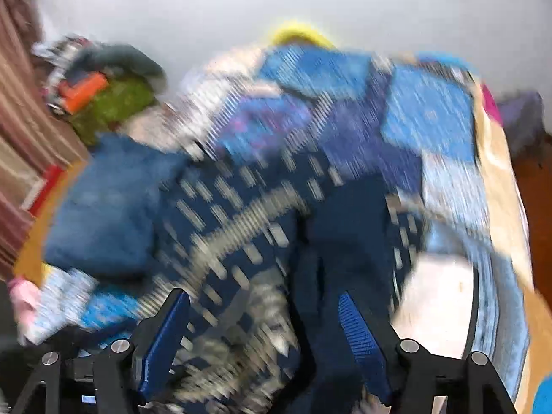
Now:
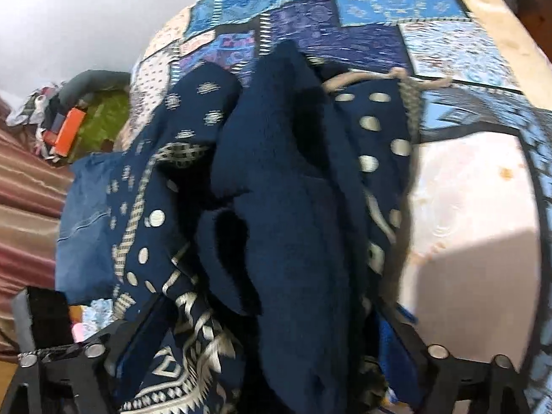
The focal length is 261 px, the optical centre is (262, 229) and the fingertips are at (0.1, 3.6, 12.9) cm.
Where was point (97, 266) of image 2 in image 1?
[116, 244]
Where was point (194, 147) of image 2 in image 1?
[310, 212]
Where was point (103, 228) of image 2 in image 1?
[128, 212]
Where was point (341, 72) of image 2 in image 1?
[388, 194]
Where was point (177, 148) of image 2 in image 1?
[300, 207]
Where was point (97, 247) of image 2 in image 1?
[117, 226]
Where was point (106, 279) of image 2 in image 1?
[126, 260]
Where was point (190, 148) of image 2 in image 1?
[308, 211]
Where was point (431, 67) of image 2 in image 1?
[435, 201]
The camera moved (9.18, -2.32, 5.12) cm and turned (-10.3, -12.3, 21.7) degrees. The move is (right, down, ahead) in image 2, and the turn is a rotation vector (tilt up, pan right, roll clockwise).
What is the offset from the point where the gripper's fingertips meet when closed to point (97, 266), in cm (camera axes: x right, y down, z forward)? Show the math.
Same point in image 1: (116, 244)
Lens distortion: too large to triangulate
Depth by eye: about 25.1 cm
Right of the camera: about -18.6 cm
Down from the camera: about 4.3 cm
From the fingertips = (right, down, depth) - fingertips = (-18.6, 4.3, 25.1) - (0.1, 3.6, 12.9) = (-18.7, 0.7, 12.2) cm
Between the fingers? no
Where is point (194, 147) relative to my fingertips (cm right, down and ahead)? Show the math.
Same point in image 1: (310, 212)
Lens distortion: small
Corrected for the turn = (310, 212) rotated by (10.3, 12.3, -21.7) degrees = (353, 132)
Shift in x = 353 - 194 = 159 px
Pixels from centre = 353 - 262 = 91 px
Depth = (focal length * move right - pixels from centre * move ahead) / shift = (261 * 9.18 - 91 * 5.12) / 159 = (2395.98 - 465.92) / 159 = 1930.06 / 159 = 12.1 cm
Right of the camera: about -3.3 cm
Down from the camera: about -4.0 cm
From the fingertips = (right, down, depth) - fingertips = (-3.3, -4.0, 12.1) - (0.1, 3.6, 12.9) = (-3.4, -7.6, -0.8) cm
Between the fingers? no
